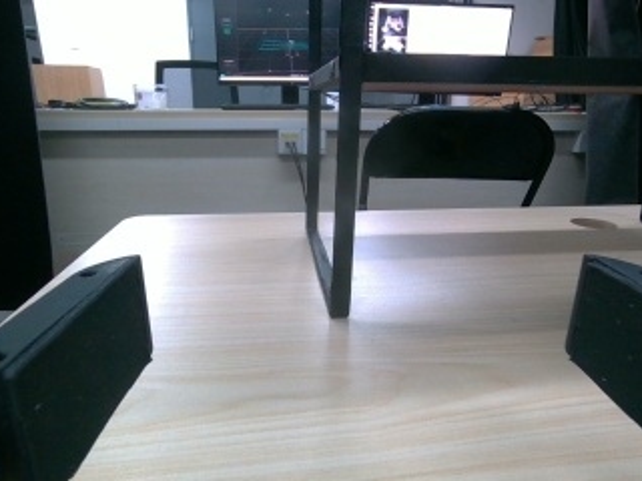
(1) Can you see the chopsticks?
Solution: No
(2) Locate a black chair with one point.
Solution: <458, 155>
